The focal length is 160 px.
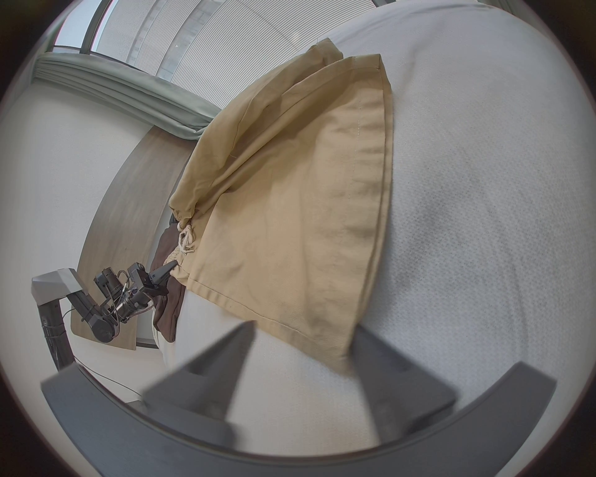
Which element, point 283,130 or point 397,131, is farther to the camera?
point 283,130

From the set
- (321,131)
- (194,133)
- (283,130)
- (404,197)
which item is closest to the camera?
(404,197)

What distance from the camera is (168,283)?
0.35 m

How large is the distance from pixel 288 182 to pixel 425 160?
0.373 feet

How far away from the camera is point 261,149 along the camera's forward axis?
186 millimetres

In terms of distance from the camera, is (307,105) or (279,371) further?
(307,105)

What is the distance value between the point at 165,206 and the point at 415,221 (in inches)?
46.45

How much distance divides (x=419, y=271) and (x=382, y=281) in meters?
0.02

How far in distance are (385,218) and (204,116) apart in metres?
1.38

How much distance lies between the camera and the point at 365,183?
0.301ft

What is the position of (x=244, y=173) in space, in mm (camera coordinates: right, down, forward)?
(-76, -92, 213)

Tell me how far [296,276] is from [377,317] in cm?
6.0

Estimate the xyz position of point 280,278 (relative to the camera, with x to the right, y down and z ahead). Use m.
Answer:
(-0.014, 0.031, 0.122)

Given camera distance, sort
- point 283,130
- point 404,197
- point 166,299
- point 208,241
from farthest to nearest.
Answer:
point 166,299 > point 208,241 > point 283,130 > point 404,197

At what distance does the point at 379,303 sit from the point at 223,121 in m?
0.21

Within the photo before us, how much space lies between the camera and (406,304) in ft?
0.20

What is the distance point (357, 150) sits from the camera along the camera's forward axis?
4.00 inches

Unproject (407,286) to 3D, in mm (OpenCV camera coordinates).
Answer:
(50, 22, 63)

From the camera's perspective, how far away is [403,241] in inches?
2.77

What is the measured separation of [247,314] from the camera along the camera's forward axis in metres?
0.13

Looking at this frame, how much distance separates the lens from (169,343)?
1.035 ft

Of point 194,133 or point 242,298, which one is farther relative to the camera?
point 194,133

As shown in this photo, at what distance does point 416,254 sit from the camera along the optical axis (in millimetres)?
64
